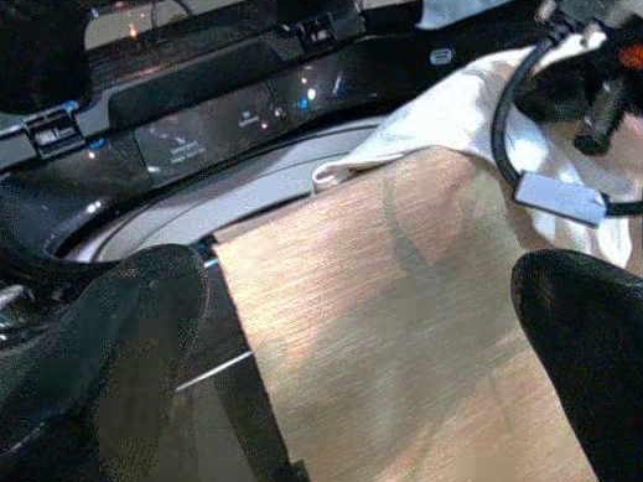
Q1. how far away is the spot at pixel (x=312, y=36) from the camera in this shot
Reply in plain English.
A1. Its depth is about 65cm.

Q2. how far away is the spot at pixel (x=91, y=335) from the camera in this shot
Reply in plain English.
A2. Its depth is about 7cm.

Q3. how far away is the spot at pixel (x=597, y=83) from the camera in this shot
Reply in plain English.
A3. Its depth is about 22cm.

